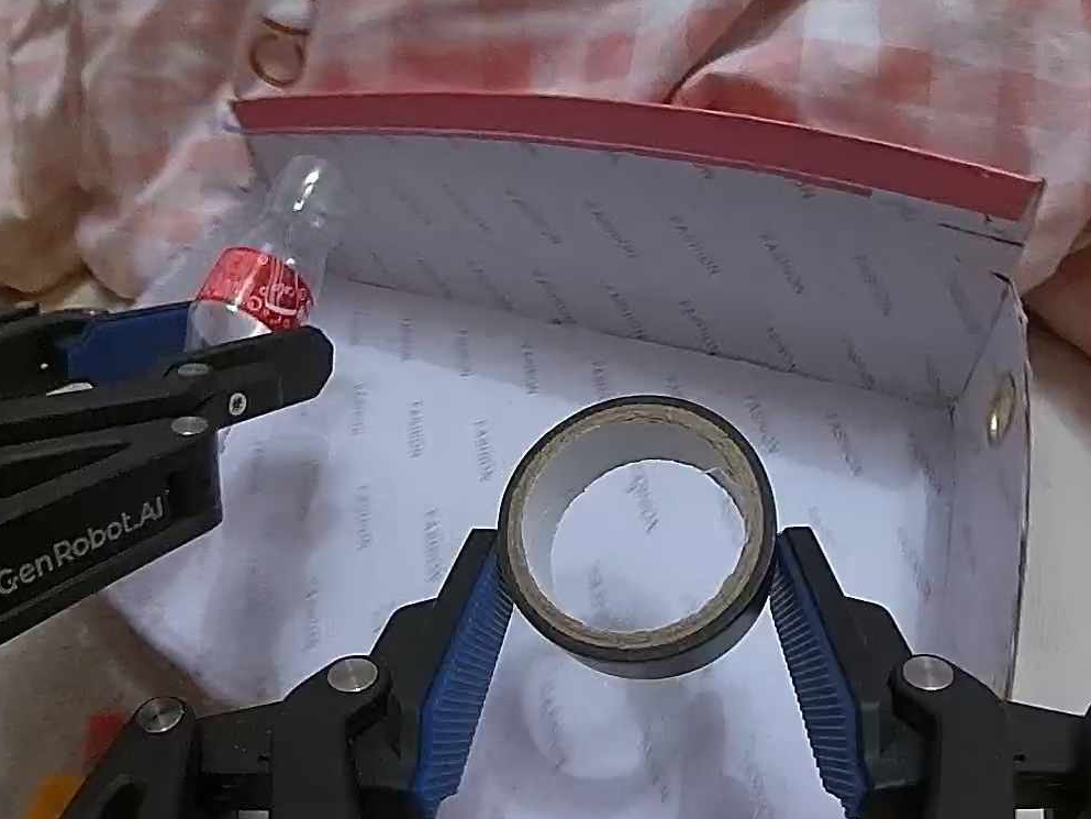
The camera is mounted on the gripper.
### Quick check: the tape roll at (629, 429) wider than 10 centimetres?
no

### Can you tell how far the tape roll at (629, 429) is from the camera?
approximately 4.9 inches

